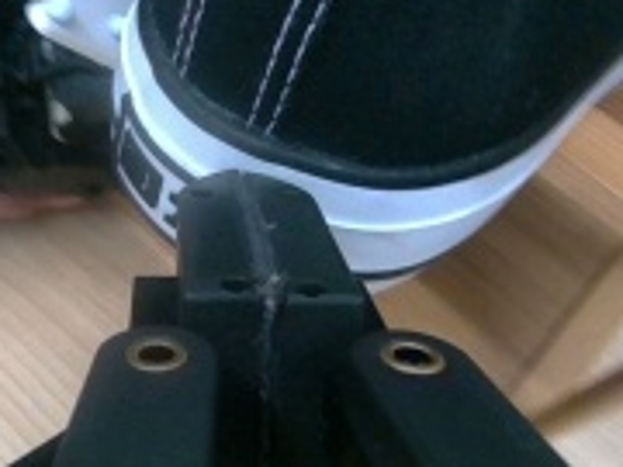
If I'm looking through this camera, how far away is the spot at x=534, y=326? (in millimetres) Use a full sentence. The camera is separated from the spot at x=534, y=326 by 385 mm.
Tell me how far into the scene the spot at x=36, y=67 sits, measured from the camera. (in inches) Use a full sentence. The camera is separated from the spot at x=36, y=67 by 9.6 in.
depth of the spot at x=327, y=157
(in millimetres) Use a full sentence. The camera sees the spot at x=327, y=157 at a depth of 139 mm.
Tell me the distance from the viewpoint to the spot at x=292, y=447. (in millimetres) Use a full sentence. The spot at x=292, y=447 has a depth from the camera of 85 mm.
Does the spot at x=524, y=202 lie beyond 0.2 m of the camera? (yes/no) Yes
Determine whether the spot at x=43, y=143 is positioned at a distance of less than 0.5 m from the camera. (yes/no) Yes
